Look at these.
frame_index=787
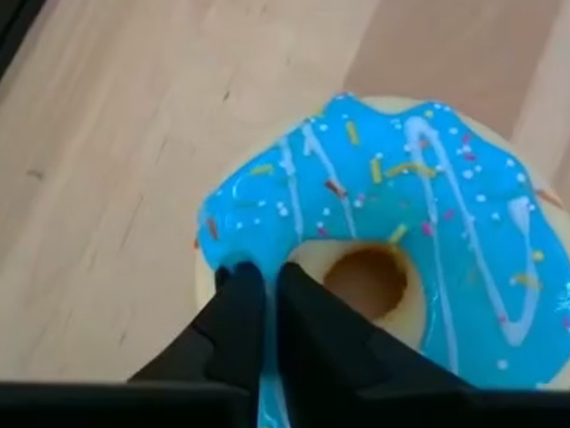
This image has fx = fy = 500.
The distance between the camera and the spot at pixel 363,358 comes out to 2.7 inches.
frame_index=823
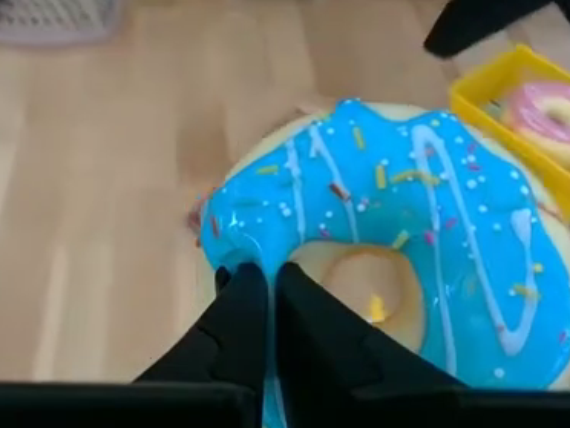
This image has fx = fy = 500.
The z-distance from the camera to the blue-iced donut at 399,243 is 4.2 inches.
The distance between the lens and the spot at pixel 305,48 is 21.4 inches.
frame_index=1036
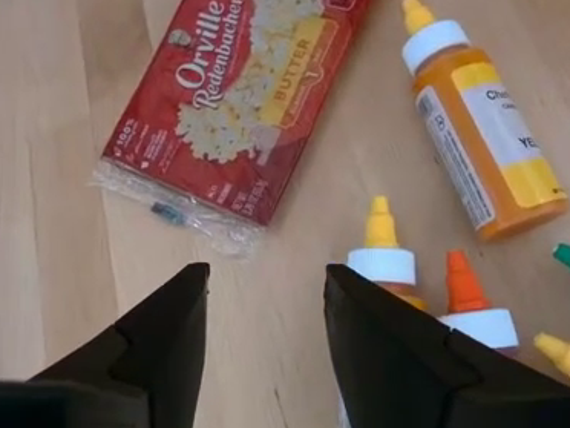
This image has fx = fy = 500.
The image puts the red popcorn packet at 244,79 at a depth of 10.3 inches.
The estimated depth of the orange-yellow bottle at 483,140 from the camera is 8.2 inches.
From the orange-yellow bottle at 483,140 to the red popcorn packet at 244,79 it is 4.8 inches.
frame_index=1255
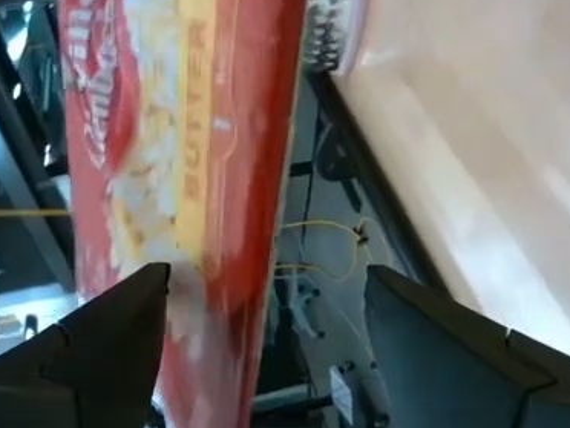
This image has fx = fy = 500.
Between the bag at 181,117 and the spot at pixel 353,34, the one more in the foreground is the bag at 181,117.
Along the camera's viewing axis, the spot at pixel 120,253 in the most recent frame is 5.2 inches out.
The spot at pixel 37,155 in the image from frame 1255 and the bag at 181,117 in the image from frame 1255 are 160.5 inches apart.
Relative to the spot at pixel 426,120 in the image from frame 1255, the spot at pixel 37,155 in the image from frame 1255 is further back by 128.8 inches.
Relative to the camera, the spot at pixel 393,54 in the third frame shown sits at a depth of 10.3 inches.
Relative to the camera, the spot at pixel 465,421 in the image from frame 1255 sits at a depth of 2.9 inches.
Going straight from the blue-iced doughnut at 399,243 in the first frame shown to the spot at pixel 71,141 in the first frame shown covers 3.8 inches.
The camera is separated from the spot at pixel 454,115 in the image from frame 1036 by 8.5 inches.
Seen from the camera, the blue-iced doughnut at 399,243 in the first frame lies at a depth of 4.2 inches.
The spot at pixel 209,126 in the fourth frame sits 3.8 inches from the camera.
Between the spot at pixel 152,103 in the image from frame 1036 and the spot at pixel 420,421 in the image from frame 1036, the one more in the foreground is the spot at pixel 420,421 in the image from frame 1036.
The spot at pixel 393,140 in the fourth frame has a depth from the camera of 18.1 inches.
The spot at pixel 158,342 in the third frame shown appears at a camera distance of 2.6 inches.
